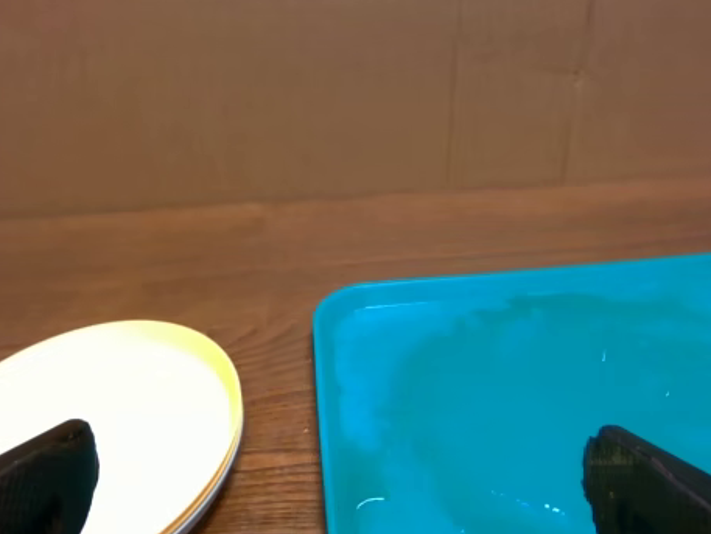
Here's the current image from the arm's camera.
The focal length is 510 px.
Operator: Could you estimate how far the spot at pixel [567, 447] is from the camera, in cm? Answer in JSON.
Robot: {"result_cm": 28.9}
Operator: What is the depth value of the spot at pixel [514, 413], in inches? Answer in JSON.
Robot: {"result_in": 12.3}
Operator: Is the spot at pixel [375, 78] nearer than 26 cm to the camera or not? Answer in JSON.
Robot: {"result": false}
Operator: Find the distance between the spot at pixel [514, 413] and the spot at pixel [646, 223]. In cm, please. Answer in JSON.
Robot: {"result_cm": 32.6}
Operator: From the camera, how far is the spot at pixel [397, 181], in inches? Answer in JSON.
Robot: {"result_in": 24.6}
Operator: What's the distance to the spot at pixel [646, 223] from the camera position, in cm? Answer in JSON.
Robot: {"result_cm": 52.9}
